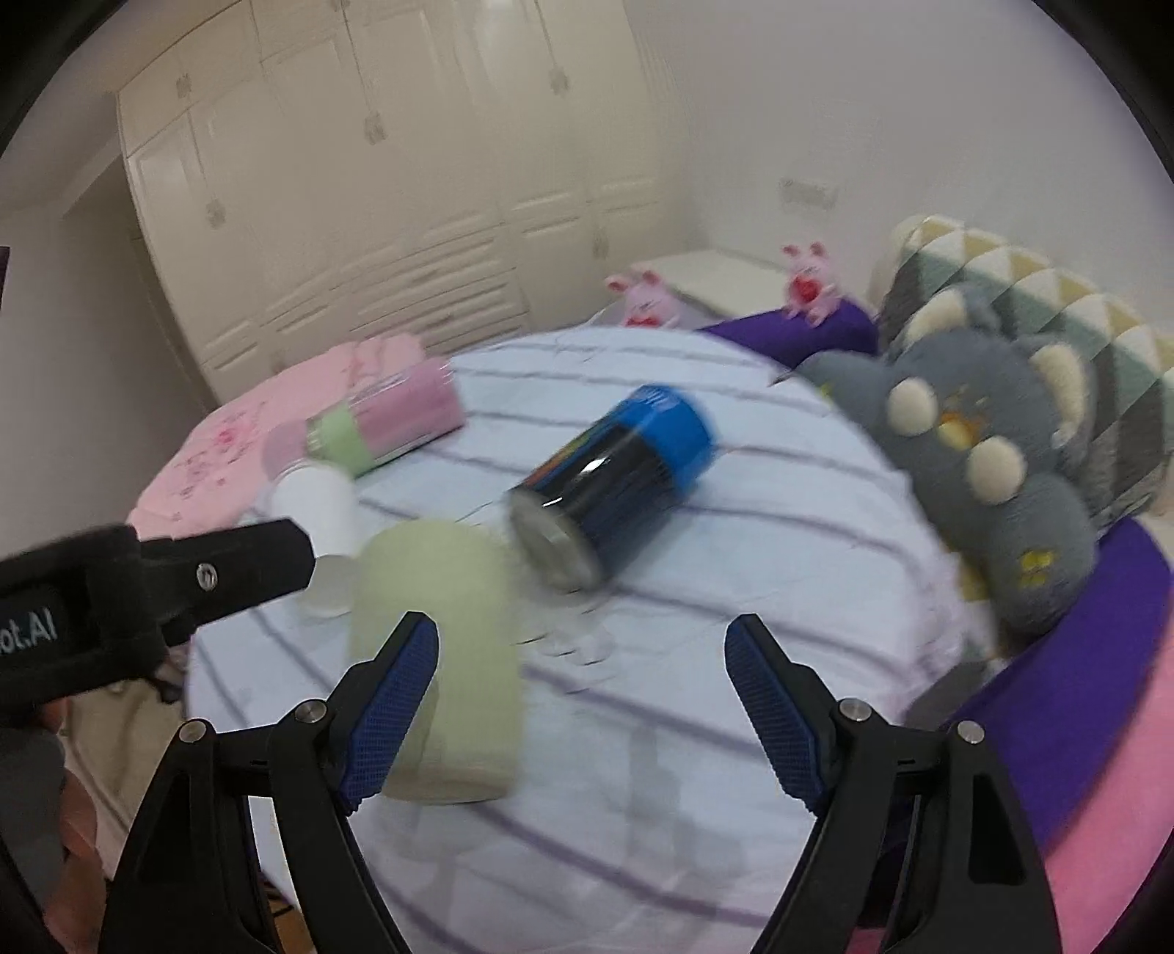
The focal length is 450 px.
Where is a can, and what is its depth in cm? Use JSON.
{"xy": [596, 501], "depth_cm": 20.0}
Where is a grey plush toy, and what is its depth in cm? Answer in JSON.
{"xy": [935, 405], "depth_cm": 51.4}
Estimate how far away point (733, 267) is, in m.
1.382
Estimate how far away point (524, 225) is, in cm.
168.1
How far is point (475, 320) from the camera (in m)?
1.873
